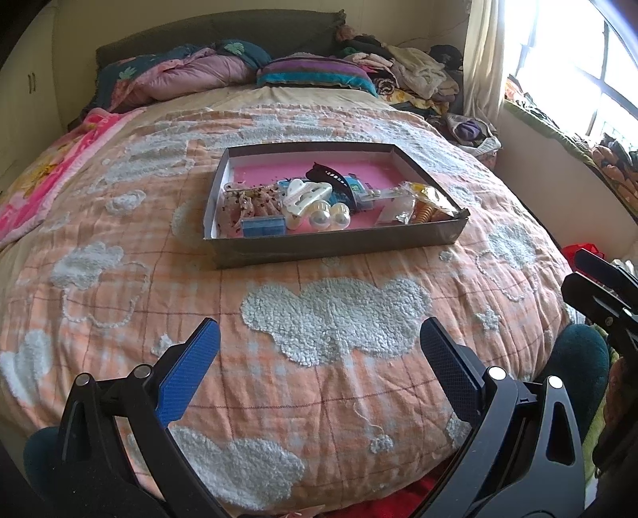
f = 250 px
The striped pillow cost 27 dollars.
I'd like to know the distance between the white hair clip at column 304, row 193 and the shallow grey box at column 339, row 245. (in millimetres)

81 mm.

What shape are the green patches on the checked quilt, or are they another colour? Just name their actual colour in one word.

White

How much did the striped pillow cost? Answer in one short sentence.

The striped pillow cost 27 dollars.

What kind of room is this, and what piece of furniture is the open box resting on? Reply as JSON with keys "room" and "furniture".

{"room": "bedroom", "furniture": "bed"}

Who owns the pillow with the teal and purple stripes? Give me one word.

Unknown

